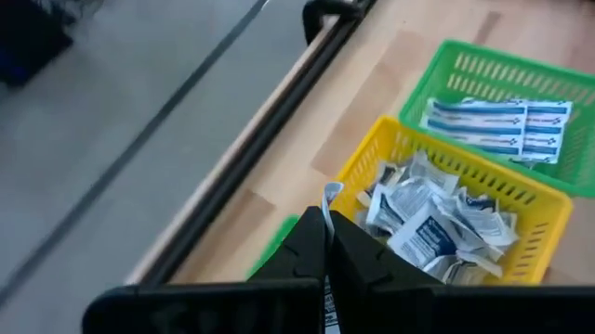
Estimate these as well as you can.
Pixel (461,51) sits 29.1 centimeters from the camera.
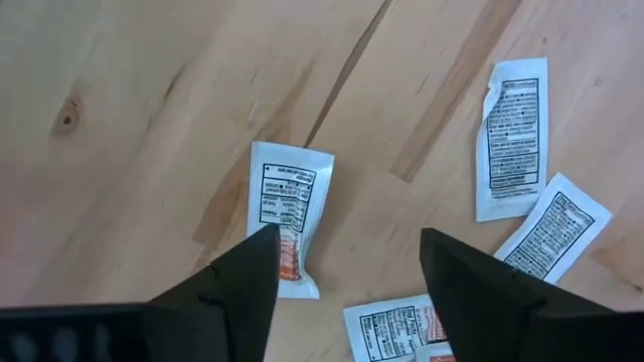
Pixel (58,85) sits 12.0 centimeters from the camera.
